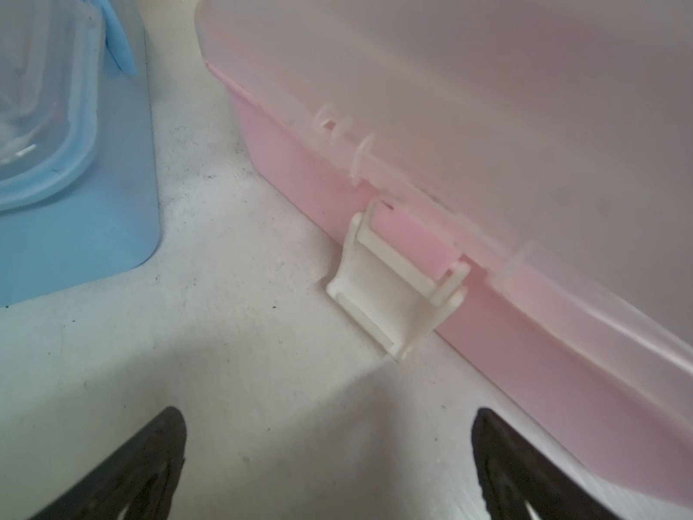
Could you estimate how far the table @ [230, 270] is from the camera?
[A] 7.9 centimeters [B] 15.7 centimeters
B
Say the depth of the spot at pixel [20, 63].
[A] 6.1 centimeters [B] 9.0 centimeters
B
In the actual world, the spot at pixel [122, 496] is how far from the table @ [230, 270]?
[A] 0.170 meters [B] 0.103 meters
B
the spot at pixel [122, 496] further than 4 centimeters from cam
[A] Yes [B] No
A
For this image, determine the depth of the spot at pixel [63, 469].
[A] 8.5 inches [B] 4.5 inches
B
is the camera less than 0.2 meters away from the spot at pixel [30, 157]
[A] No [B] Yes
B
